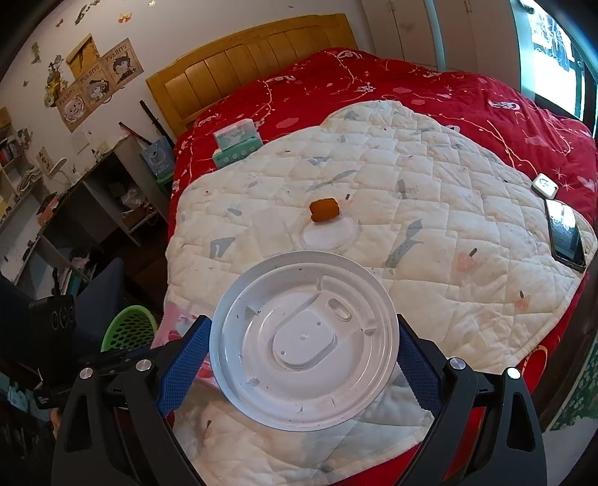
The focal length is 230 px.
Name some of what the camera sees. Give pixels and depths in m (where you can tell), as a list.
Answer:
- red-covered bed (429, 80): 0.796 m
- phone (566, 233)

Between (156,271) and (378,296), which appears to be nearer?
(378,296)

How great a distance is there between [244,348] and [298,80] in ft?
5.27

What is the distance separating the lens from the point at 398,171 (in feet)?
1.24

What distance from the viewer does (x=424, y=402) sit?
68 mm

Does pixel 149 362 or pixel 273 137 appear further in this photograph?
pixel 273 137

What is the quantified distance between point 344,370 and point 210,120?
1542 mm

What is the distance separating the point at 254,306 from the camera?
122 millimetres

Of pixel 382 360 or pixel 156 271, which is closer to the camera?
pixel 382 360

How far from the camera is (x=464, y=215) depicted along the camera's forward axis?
0.865 ft

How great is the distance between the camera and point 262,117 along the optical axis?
0.87 meters

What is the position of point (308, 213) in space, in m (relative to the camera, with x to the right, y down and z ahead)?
(0.017, -0.068, 0.373)

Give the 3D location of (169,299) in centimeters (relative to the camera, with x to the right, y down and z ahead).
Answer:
(-20.8, 7.3, 32.7)

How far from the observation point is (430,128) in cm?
47.0

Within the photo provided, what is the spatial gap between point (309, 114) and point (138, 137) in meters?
1.59

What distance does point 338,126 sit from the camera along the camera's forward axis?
0.57 meters

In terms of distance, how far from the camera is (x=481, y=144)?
0.38m

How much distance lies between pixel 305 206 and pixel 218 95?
1615 mm
